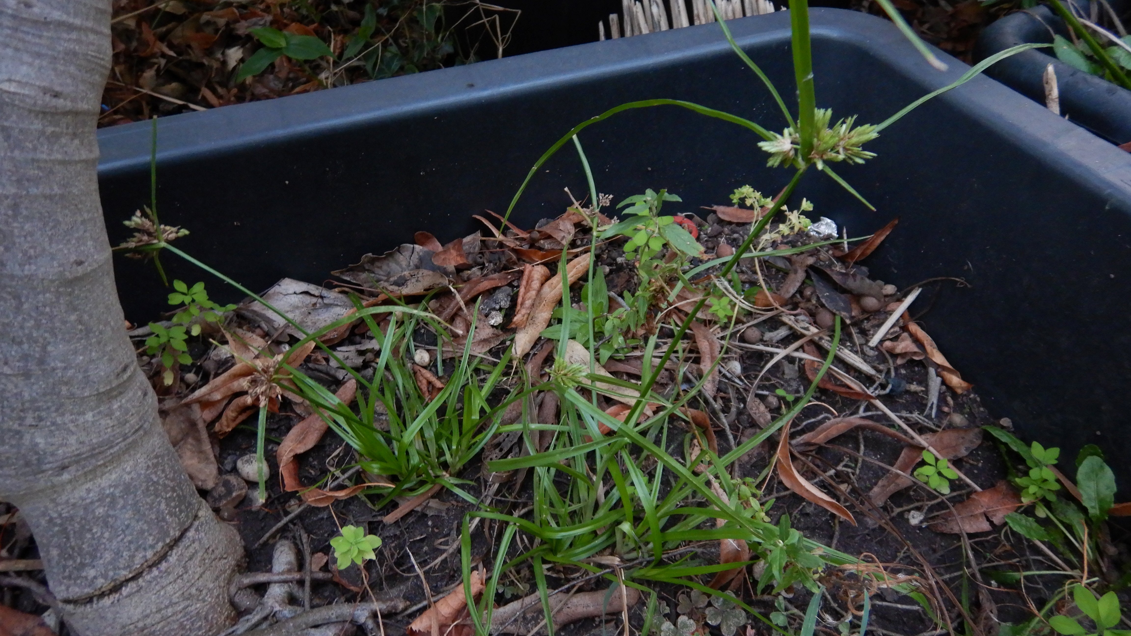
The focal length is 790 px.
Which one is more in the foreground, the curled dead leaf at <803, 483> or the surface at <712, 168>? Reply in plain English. The curled dead leaf at <803, 483>.
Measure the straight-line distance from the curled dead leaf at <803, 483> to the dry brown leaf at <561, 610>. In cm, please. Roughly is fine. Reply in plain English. roughly 17 cm
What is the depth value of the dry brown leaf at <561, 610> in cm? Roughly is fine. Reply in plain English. The camera is 47 cm from the dry brown leaf at <561, 610>.
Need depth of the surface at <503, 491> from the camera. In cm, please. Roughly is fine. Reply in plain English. 51 cm.
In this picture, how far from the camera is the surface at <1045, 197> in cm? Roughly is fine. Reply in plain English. I'd estimate 50 cm.
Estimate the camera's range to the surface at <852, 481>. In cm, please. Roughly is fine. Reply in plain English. It's about 53 cm away.
